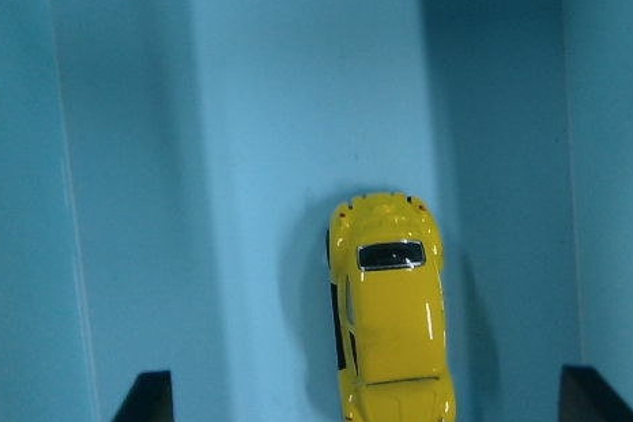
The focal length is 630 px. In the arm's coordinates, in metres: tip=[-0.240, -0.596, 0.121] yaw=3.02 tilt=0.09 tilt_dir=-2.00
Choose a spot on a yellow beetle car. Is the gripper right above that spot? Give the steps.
Yellow beetle car: pixel (384, 255)
Where the gripper would land: (342, 303)
Gap right in the image ≈ 0.016 m
Gap up in the image ≈ 0.020 m
Image right, in the arm's axes = (cos(yaw), sin(yaw)) = (cos(3.02), sin(3.02)) = (-0.993, 0.121)
Image up, in the arm's axes = (-sin(yaw), cos(yaw)) = (-0.121, -0.993)
Move = gap right * image right + gap up * image up = 0.016 * (-0.993, 0.121) + 0.020 * (-0.121, -0.993) = (-0.018, -0.018) m
Goal = tip + move = (-0.240, -0.596) + (-0.018, -0.018) = (-0.258, -0.614) m
Distance to move = sqrt((-0.018)^2 + (-0.018)^2) = 0.025 m
Lined up (within 0.02 m)? 0.025 >= 0.02, so no
